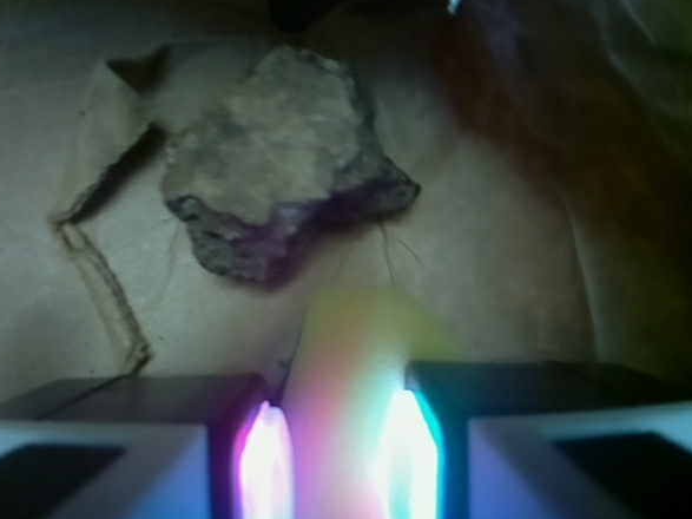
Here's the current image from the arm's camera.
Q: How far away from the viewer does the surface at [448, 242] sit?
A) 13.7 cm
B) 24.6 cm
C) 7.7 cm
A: C
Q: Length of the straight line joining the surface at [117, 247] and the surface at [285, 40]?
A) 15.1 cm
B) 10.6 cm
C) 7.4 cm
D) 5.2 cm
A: D
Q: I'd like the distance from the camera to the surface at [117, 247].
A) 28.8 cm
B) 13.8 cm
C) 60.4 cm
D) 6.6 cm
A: D
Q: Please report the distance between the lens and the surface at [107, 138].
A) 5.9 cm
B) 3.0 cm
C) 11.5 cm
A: A
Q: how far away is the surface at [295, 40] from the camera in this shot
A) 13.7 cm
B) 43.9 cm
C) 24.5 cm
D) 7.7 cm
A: D
